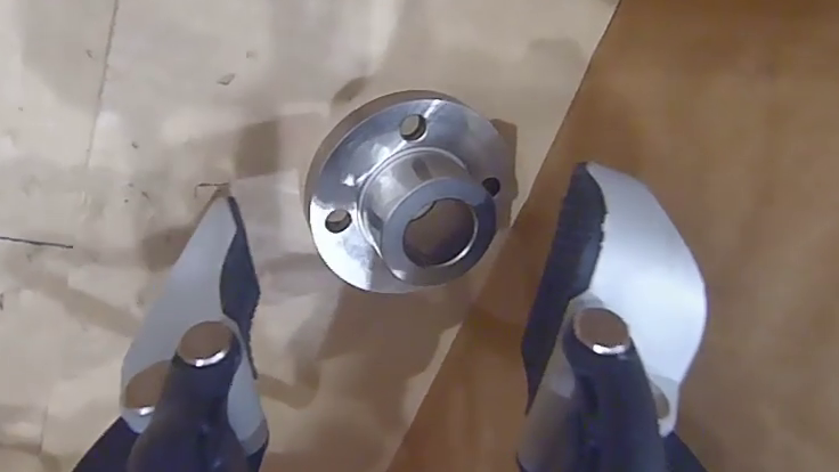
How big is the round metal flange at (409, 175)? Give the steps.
Physical span ≈ 4.8 cm
Edges: (409, 91), (409, 291)
Apparent span = 291 - 91 = 200 px
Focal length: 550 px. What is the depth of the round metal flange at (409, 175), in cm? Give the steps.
Depth = focal length · physical span / apparent span = 550 · 4.8 / 200 = 13.2 cm
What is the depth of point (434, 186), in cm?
12.6
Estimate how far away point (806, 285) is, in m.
0.09
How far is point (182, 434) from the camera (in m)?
0.07
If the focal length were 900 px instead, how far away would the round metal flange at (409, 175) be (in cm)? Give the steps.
Depth = focal length · physical span / apparent span = 900 · 4.8 / 200 = 21.6 cm
